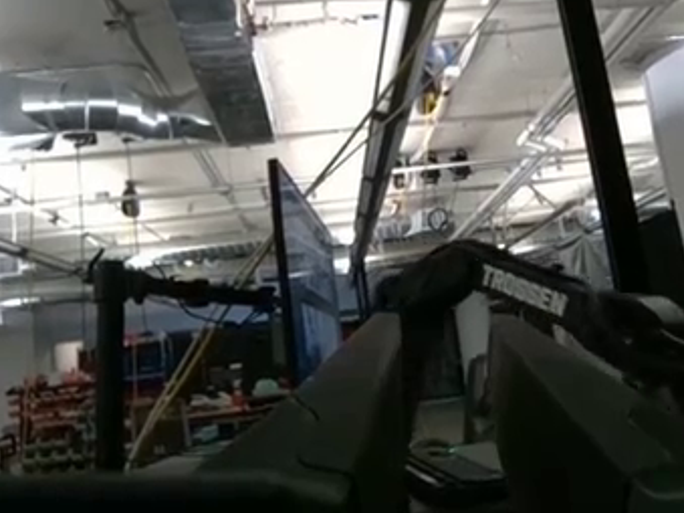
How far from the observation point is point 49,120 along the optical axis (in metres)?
3.21

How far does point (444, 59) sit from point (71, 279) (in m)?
3.54

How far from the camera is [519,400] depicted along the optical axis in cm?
8.5

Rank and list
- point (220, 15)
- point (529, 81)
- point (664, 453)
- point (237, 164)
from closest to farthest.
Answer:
1. point (664, 453)
2. point (220, 15)
3. point (529, 81)
4. point (237, 164)

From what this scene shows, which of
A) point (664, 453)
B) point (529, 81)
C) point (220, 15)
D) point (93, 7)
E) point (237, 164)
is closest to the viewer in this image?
point (664, 453)

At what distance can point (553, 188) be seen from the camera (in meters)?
5.02

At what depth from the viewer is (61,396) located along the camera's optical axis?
360.8cm

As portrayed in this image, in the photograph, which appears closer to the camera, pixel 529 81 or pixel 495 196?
pixel 529 81

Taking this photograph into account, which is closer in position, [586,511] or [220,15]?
[586,511]

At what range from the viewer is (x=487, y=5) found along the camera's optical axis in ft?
10.14

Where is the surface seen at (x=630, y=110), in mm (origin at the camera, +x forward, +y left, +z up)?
(4293, -1971, 998)

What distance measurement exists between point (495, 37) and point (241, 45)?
4.731 ft

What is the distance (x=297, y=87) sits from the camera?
12.098ft

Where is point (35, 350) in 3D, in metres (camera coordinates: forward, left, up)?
(5.201, 2.347, -0.716)

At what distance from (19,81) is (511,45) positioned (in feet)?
8.22

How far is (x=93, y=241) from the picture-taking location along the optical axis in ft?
17.79

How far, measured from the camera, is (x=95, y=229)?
5.32m

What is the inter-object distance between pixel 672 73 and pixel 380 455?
3990mm

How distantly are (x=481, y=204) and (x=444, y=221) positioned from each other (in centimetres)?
31.6

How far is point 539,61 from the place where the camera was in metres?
3.69

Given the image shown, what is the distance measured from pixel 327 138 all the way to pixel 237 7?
5.955ft

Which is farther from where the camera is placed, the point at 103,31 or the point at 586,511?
the point at 103,31

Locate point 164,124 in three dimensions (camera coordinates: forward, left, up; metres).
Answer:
(3.444, 0.921, 0.691)
